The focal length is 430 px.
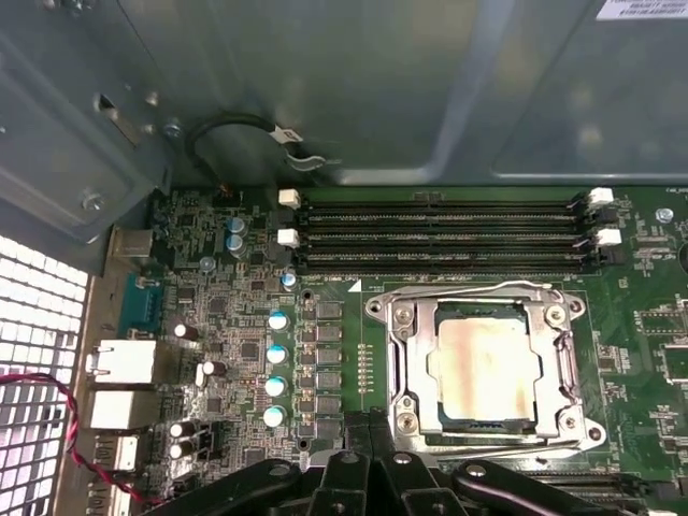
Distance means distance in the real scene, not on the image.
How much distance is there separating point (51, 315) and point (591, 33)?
7.83 inches

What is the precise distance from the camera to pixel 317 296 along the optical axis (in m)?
0.203

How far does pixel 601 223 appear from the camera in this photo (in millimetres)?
196

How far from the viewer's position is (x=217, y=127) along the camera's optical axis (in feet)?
0.559

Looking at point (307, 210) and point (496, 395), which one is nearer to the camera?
point (496, 395)

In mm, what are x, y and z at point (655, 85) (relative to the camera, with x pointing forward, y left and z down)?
(149, -111, -63)

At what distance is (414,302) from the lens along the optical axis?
0.197 m

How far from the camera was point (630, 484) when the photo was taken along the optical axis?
0.171 m

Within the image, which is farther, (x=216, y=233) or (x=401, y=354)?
(x=216, y=233)

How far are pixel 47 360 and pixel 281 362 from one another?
87 mm

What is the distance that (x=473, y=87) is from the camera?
0.499 feet

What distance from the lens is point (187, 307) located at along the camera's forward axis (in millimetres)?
203

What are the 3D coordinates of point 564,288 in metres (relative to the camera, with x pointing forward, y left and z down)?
(0.202, -0.106, 0.012)

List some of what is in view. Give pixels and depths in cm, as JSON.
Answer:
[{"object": "cpu", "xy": [484, 371], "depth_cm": 18.4}, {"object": "cover", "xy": [413, 371], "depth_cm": 18.7}, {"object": "board", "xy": [247, 356], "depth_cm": 19.5}]

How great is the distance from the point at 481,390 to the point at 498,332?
1.05 inches

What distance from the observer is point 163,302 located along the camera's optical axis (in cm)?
20.3

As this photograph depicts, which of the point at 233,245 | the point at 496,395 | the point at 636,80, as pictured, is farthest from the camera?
the point at 233,245

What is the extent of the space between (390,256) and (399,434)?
0.081 metres
